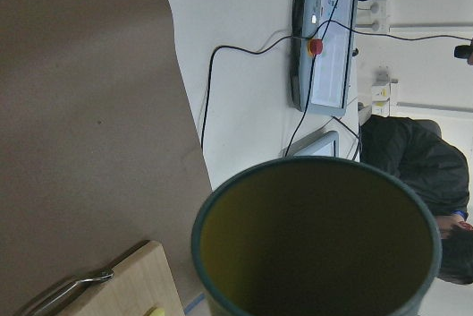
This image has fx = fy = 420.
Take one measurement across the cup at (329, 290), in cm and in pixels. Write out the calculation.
Actual span ≈ 6.4 cm
Opposite edges: (206, 290), (426, 290)
Apparent span = 426 - 206 = 220 px
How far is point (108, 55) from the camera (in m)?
0.39
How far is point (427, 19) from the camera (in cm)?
209.3
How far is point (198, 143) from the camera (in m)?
0.51
